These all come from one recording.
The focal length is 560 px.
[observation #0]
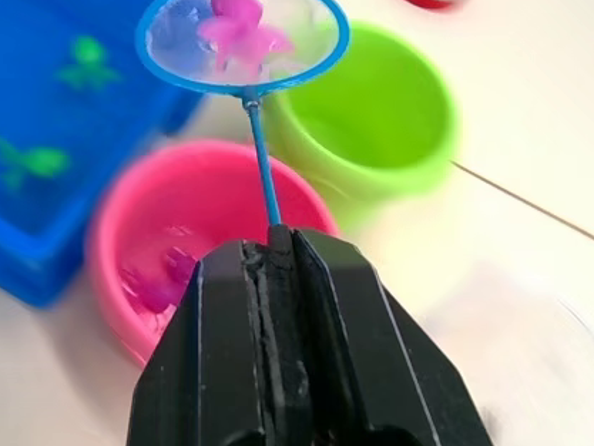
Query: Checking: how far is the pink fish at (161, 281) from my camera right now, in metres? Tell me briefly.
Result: Around 0.303 m.
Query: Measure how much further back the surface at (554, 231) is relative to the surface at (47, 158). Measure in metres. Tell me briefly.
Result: About 0.134 m further away.
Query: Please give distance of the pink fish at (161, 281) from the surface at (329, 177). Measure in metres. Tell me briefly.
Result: Estimated: 0.109 m.
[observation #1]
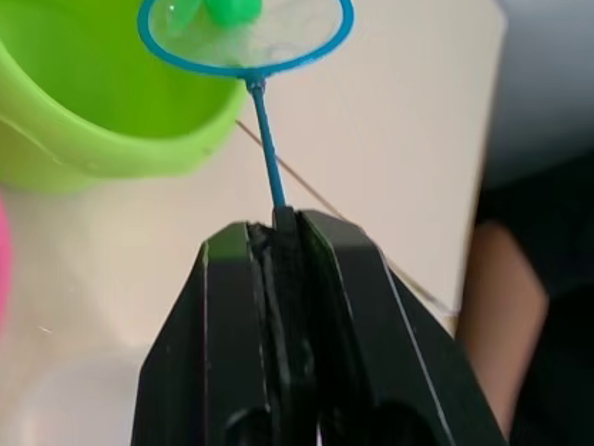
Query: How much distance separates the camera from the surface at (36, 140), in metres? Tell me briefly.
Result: About 0.174 m from the camera.
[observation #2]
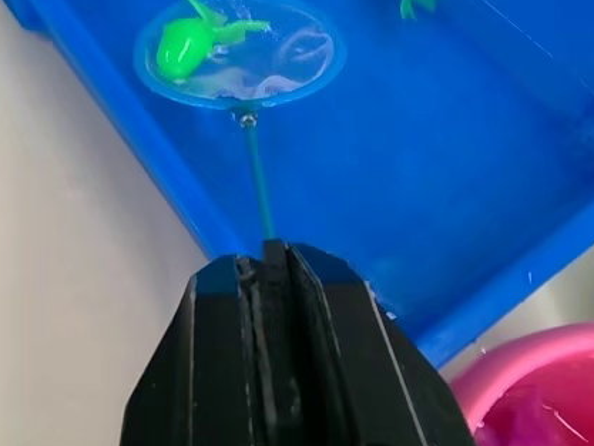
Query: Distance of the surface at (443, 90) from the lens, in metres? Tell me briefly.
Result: Around 0.261 m.
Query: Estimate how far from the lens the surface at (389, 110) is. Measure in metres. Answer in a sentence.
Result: That's 0.252 m.
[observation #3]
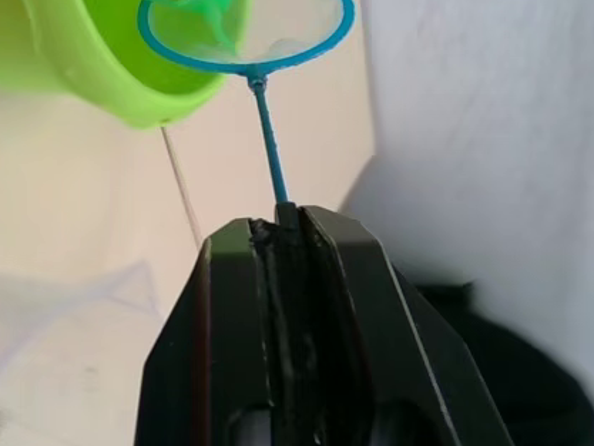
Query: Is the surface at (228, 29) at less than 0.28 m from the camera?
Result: Yes
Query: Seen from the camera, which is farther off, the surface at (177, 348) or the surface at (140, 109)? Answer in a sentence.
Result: The surface at (140, 109) is further away.
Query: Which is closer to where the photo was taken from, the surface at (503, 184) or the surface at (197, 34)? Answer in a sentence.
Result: I'd say the surface at (197, 34).
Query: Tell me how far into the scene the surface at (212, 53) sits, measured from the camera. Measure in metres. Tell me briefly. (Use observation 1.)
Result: 0.185 m, roughly.
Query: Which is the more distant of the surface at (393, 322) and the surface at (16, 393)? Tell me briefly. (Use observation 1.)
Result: The surface at (16, 393), by depth.
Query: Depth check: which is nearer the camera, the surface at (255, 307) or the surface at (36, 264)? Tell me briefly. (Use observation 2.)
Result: Closer: the surface at (255, 307)
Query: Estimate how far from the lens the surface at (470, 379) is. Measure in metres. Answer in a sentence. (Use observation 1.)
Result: That's 0.063 m.
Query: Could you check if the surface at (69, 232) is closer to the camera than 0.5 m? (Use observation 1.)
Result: Yes
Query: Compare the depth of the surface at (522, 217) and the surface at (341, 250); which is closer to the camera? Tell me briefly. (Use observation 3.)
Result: the surface at (341, 250)
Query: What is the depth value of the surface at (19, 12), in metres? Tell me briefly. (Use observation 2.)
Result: Approximately 0.253 m.
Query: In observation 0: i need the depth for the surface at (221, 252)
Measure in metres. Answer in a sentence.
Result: The surface at (221, 252) sits about 0.080 m away.
